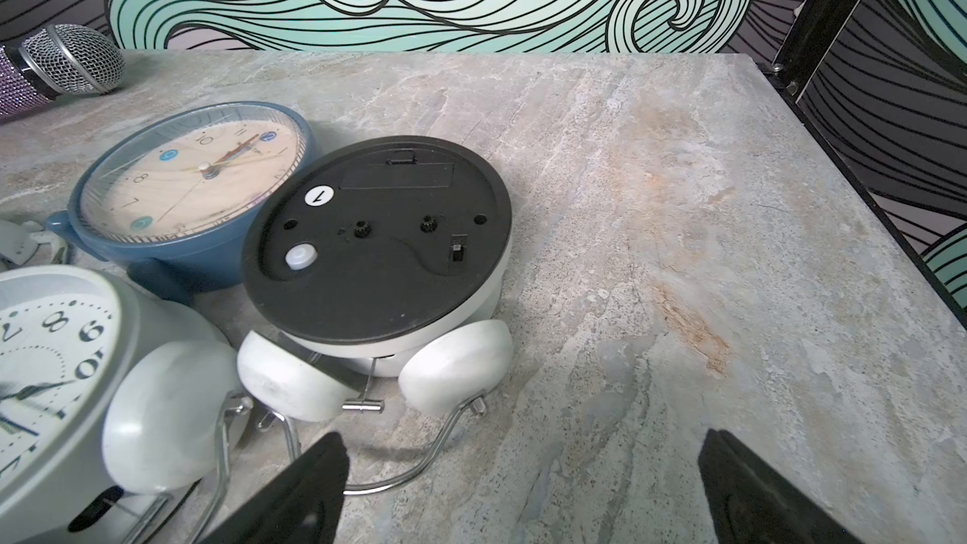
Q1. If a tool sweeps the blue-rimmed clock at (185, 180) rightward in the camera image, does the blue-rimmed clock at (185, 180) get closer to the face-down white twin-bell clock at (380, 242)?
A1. yes

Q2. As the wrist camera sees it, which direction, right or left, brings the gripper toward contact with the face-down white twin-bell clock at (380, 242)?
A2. left

